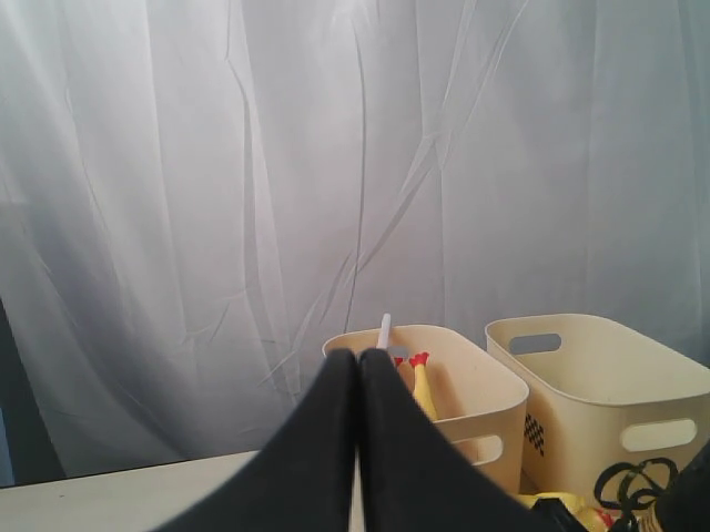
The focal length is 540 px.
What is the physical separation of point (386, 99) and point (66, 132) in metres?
0.438

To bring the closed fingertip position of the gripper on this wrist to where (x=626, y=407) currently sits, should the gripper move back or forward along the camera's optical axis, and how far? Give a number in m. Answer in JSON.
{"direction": "forward", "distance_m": 0.380}

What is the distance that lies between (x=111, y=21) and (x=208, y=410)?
575 millimetres

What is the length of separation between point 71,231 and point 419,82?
533 mm

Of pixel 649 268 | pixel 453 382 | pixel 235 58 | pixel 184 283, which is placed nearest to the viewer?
pixel 453 382

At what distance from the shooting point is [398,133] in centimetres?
79.8

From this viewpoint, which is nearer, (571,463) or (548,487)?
(571,463)

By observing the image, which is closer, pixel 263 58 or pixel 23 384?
pixel 263 58

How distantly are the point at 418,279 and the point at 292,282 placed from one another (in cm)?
19.7

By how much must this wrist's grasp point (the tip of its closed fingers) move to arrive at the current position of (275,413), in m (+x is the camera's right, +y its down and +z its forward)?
(-0.126, 0.244, 0.753)

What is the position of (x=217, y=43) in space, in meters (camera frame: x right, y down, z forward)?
(-0.181, -0.263, 0.734)

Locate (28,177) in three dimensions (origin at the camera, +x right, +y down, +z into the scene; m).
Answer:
(-0.441, -0.085, 0.749)

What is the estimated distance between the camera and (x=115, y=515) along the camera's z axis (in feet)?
1.921

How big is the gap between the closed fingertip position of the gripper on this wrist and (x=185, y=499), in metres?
0.582

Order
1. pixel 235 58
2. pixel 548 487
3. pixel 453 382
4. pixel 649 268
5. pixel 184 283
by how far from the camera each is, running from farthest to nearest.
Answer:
pixel 649 268
pixel 184 283
pixel 235 58
pixel 453 382
pixel 548 487

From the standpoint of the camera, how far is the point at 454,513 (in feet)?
0.202

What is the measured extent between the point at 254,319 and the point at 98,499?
30.5 centimetres

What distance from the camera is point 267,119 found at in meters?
0.765

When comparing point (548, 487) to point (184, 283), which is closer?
point (548, 487)

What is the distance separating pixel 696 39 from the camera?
0.833 m

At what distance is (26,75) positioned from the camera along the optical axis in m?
0.715

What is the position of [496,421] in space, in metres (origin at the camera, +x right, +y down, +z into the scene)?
(0.130, 0.166, 0.502)

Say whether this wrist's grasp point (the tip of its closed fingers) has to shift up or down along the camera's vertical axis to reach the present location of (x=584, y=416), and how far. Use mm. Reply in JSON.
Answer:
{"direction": "down", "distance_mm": 132}

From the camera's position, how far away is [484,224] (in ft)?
2.800

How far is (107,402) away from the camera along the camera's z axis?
0.886 meters

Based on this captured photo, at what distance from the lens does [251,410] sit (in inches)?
34.14

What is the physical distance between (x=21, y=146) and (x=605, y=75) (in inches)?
32.84
